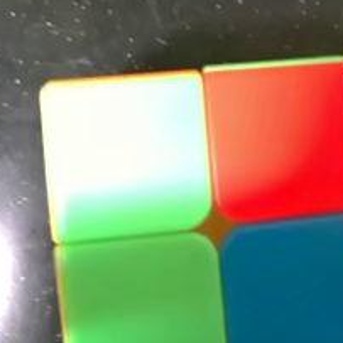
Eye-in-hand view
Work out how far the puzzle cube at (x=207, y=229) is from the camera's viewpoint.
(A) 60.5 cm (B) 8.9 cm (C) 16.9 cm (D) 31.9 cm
(B) 8.9 cm

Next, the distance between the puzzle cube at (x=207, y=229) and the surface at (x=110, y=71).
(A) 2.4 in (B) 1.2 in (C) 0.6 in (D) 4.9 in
(A) 2.4 in

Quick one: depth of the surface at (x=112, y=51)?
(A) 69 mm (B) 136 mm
(B) 136 mm

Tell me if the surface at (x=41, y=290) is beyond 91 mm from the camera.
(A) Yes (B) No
(A) Yes

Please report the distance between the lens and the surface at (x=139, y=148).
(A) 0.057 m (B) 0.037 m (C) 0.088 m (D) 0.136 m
(C) 0.088 m

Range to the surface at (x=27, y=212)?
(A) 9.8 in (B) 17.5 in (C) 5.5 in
(C) 5.5 in

